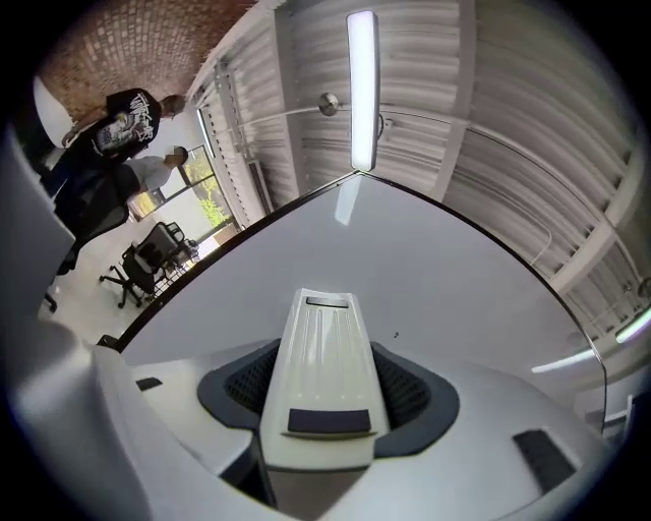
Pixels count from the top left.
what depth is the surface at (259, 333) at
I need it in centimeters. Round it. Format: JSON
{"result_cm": 11}
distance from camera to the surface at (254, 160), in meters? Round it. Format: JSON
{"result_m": 2.22}
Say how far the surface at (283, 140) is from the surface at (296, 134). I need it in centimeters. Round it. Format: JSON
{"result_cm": 35}
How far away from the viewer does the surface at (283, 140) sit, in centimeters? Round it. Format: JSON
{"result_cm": 179}
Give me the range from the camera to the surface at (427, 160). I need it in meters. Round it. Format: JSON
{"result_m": 1.00}
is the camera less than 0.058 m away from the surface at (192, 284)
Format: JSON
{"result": false}
